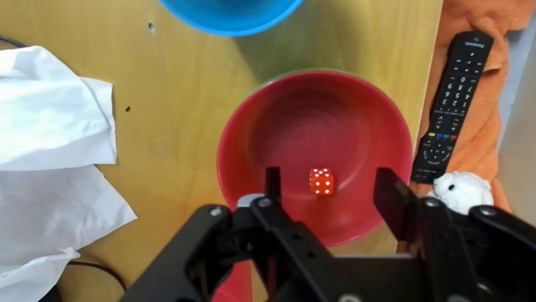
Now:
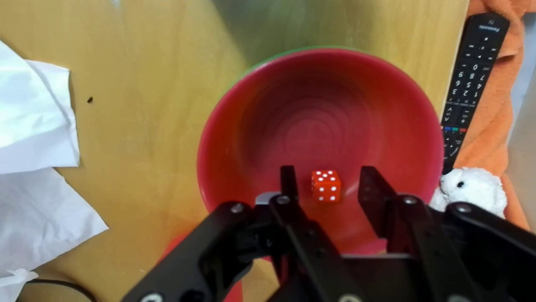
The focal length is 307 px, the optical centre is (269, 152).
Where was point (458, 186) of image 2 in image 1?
[449, 189]
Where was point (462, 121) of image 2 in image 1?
[452, 129]
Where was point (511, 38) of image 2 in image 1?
[496, 54]
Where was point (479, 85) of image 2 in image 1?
[467, 96]
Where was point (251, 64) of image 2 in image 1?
[260, 81]
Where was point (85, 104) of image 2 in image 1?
[123, 112]
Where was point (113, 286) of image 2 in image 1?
[137, 270]
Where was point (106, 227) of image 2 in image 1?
[135, 217]
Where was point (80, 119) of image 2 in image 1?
[119, 124]
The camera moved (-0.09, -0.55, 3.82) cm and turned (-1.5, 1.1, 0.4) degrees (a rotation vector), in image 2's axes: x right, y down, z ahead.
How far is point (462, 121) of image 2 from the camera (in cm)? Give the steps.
In image 1: (452, 129)
Lens distortion: small
Corrected for the turn = (452, 129) rotated by (1.5, -1.1, -0.4) degrees = (444, 120)
Shift in x = 444 - 462 = -18 px
Pixels from centre = 444 - 269 = 175 px
Depth = (focal length * move right - pixels from centre * move ahead) / shift = (307 * (-0.09) - 175 * 3.82) / (-18) = (-27.63 - 668.5) / (-18) = -696.13 / (-18) = 38.7 cm
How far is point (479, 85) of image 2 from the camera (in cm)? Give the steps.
In image 1: (467, 96)
Lens distortion: small
Corrected for the turn = (467, 96) rotated by (1.5, -1.1, -0.4) degrees = (459, 87)
Shift in x = 459 - 479 = -20 px
Pixels from centre = 459 - 269 = 190 px
Depth = (focal length * move right - pixels from centre * move ahead) / shift = (307 * (-0.09) - 190 * 3.82) / (-20) = (-27.63 - 725.8) / (-20) = -753.43 / (-20) = 37.7 cm
